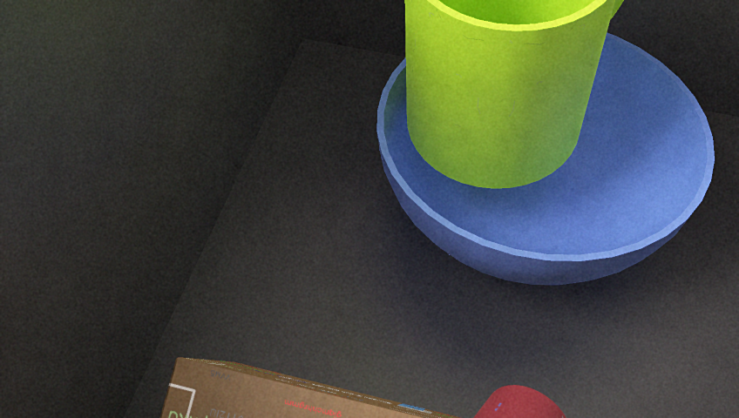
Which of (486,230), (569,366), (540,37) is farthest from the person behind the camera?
(486,230)

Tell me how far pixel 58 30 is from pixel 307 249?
18.1cm

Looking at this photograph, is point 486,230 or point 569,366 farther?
point 486,230

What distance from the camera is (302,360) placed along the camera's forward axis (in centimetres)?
35.3

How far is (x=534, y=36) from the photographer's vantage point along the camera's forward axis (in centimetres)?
28.5

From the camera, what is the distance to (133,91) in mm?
286

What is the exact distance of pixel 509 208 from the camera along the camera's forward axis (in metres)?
0.40

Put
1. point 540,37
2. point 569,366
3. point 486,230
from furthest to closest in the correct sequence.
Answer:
1. point 486,230
2. point 569,366
3. point 540,37

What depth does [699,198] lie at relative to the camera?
335 millimetres

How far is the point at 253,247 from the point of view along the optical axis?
39.0 cm

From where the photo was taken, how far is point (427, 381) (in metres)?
0.35

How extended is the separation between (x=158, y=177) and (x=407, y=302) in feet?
0.41

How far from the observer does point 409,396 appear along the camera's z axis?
13.52 inches

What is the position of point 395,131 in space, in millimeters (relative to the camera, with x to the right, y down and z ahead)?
(12, -37, 386)

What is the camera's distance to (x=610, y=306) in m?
0.37

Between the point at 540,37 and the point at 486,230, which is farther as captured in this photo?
the point at 486,230

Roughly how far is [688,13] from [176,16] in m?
0.25

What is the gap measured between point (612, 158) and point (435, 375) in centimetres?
14.6

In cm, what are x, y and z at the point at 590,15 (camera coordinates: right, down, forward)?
(7.8, -6.8, 28.7)

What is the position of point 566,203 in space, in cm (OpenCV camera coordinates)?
(9.7, -0.3, 40.3)

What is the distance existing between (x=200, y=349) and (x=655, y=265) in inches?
8.40

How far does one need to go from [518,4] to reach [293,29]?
0.462 feet

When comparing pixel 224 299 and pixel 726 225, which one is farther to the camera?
pixel 726 225
